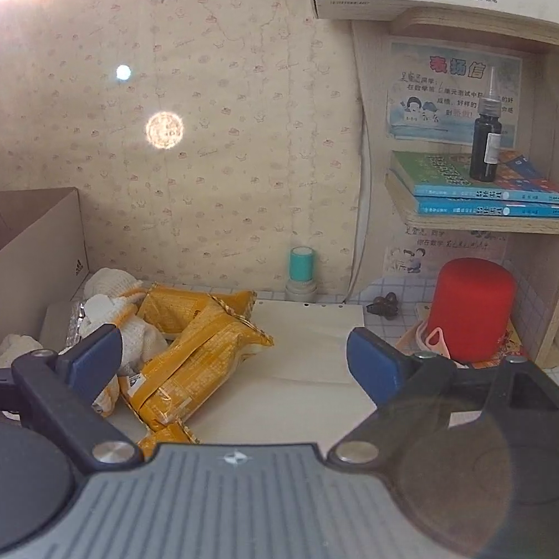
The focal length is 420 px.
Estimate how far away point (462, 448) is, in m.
0.052
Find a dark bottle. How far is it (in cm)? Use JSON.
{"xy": [487, 127], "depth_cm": 27.5}
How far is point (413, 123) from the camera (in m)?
0.361
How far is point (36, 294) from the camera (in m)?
0.381
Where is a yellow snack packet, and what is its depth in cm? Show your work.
Pixel: (182, 378)
Endpoints: (172, 343), (216, 389)
Span in pixels = √((216 - 172)² + (389 - 343)²) = 64 px
Real span ≈ 4.8 cm
Distance = focal length × real span / span in pixels = 420 × 4.8 / 64 = 31.5 cm
